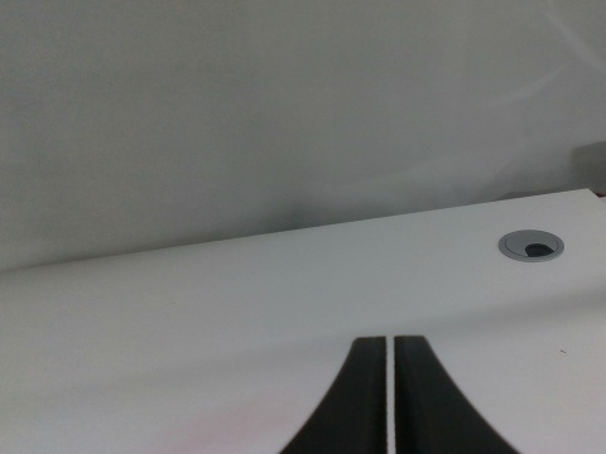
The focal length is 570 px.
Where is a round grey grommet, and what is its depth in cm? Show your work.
Pixel: (527, 245)
Edges: (499, 245), (563, 245)
Span in the image = 563 − 499 = 64 px
Actual span ≈ 5.7 cm
Depth = focal length × actual span / span in the image = 570 × 5.7 / 64 = 50.8 cm
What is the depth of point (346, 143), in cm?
58.4
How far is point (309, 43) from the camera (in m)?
0.529
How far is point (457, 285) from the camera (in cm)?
47.6
